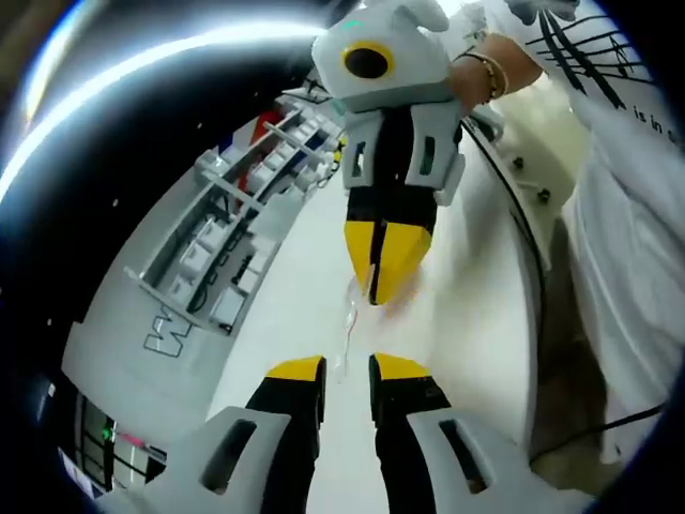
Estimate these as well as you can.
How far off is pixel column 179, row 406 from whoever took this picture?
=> That's 154.0cm.
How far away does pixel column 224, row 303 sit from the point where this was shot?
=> Somewhere near 218.3cm.
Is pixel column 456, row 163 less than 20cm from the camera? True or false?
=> True.
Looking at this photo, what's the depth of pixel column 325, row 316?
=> 28.1cm.
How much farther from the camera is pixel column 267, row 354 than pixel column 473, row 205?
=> Roughly 24.9cm farther from the camera.
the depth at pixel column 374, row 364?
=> 9.6cm.
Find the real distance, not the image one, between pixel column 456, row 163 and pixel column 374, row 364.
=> ~11.3cm
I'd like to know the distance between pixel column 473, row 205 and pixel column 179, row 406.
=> I'd say 290.1cm.
